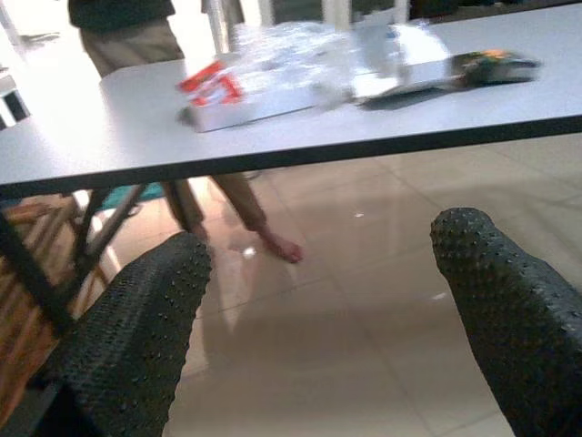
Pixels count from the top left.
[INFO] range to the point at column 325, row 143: 378 mm
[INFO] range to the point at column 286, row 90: 432 mm
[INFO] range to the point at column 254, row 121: 450 mm
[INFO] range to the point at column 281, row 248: 1320 mm
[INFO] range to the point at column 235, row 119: 436 mm
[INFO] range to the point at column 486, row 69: 444 mm
